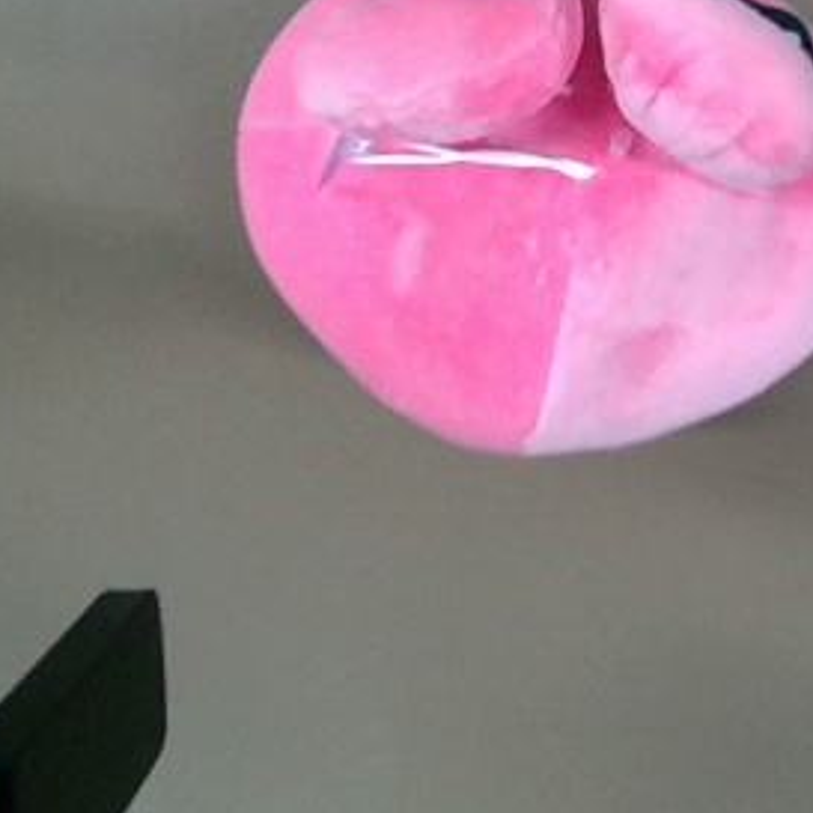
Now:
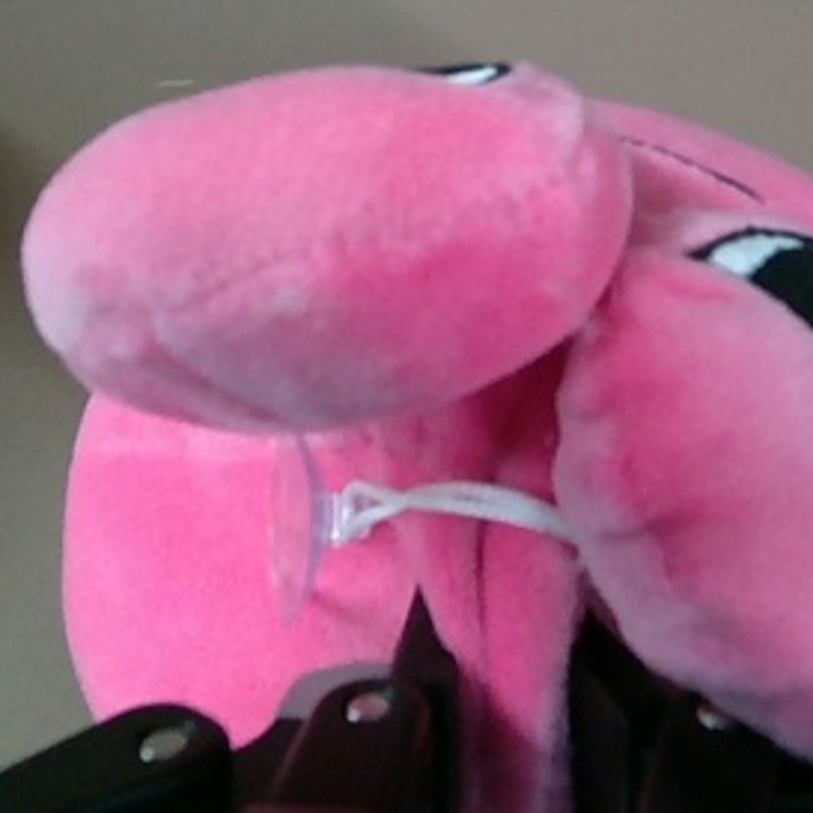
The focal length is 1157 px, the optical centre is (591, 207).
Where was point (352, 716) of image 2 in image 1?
on the gripper
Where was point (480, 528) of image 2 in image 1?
moved
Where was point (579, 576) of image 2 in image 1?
moved
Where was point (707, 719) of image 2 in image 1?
on the gripper
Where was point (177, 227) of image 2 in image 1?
moved
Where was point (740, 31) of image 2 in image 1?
out of view
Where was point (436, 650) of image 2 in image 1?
on the gripper
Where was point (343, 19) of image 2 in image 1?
out of view
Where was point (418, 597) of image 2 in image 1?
moved
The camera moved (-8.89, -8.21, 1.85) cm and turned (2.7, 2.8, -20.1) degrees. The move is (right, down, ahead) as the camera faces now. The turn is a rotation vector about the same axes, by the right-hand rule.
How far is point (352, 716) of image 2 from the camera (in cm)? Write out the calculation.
Same point in image 1: it moves with the camera, so can't triangulate
Depth ~ 11.6 cm
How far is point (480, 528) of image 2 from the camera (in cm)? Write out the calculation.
Same point in image 1: it moved, so can't triangulate
Depth ~ 12.6 cm
